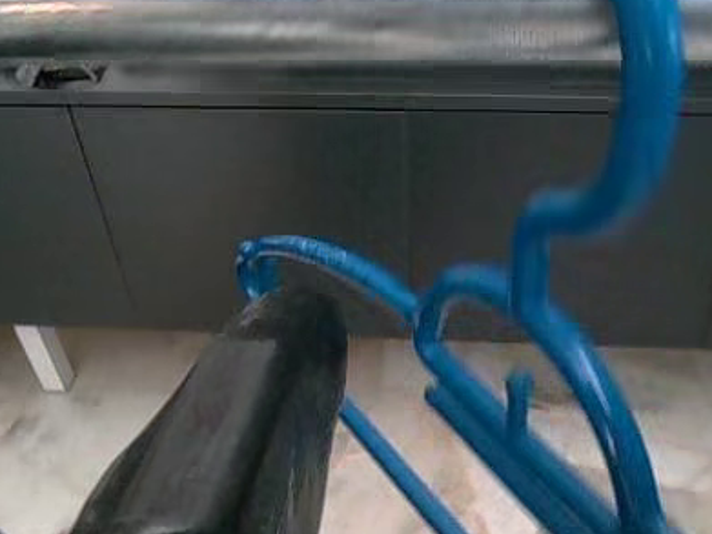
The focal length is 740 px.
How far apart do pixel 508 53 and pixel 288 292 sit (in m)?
0.059

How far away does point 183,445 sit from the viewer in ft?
0.207

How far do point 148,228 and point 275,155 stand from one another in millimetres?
198

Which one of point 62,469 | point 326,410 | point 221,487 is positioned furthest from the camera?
point 62,469

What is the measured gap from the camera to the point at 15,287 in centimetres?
102.1

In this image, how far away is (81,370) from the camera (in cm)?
124.7

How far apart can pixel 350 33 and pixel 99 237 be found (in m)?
0.890

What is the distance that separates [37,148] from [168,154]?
0.156 meters

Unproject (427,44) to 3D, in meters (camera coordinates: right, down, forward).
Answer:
(0.012, -0.037, 0.124)

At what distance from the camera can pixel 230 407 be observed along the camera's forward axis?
66 millimetres

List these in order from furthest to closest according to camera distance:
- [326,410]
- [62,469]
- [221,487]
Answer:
1. [62,469]
2. [326,410]
3. [221,487]

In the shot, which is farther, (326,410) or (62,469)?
(62,469)

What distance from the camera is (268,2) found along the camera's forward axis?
0.129 m

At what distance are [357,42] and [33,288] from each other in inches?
38.96

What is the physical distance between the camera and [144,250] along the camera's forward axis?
960mm

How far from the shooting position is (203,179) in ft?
2.937

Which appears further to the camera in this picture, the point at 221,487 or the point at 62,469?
the point at 62,469

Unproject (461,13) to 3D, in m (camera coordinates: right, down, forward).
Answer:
(0.017, -0.041, 0.118)

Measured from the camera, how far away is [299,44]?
0.132 metres

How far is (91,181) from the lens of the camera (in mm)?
919

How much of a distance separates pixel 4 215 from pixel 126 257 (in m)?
0.153

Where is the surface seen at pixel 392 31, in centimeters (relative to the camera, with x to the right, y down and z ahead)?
(0.6, -3.9, 12.5)
